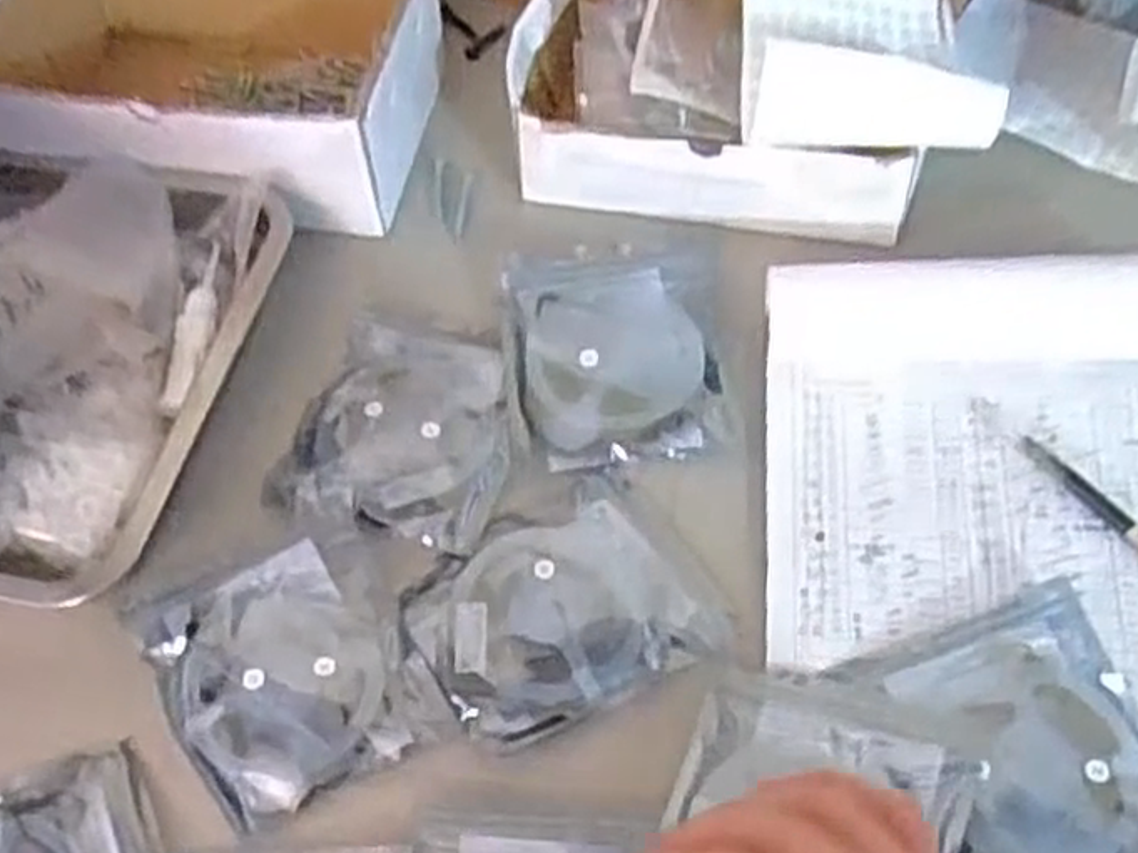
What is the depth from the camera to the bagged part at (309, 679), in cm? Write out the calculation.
Edges: (157, 679), (436, 559)
Real size across the view ≈ 15.0 cm
Apparent size = √((436 − 157)² + (679 − 559)²) = 304 px
Focal length ≈ 1190 px
Depth = focal length × real size / apparent size = 1190 × 15.0 / 304 = 58.7 cm
